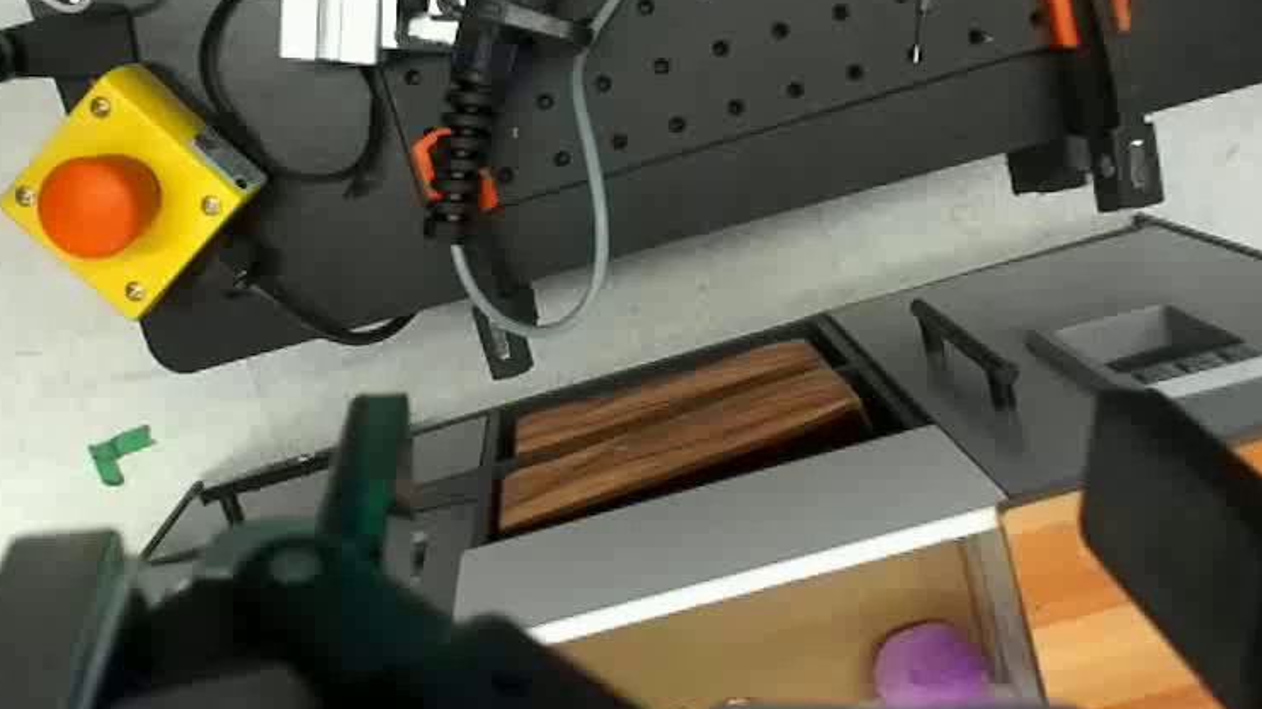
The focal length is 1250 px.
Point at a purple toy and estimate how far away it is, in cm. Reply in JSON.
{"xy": [927, 665], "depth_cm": 82.3}
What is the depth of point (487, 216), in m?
0.634
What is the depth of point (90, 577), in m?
0.108
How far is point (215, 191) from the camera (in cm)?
57.6
